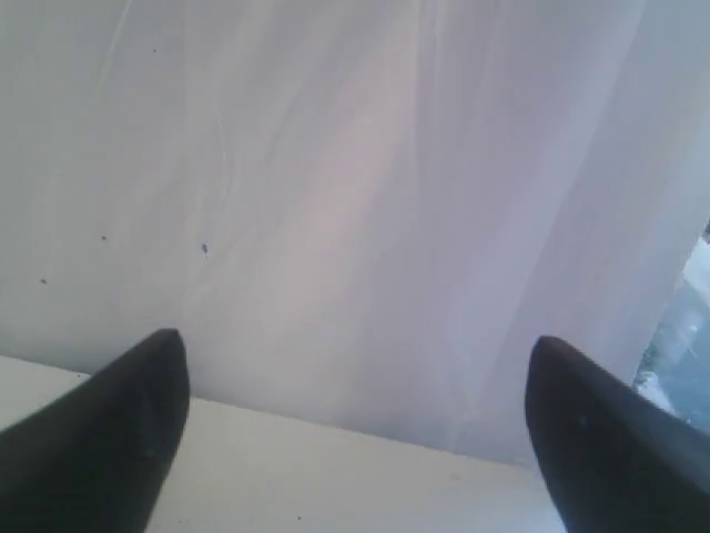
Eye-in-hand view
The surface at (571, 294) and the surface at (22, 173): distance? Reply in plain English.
They're about 517 mm apart.
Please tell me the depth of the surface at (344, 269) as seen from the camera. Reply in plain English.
516 mm from the camera.
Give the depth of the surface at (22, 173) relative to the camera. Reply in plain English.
The depth is 501 mm.
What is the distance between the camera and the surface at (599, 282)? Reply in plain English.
The surface at (599, 282) sits about 508 mm away.
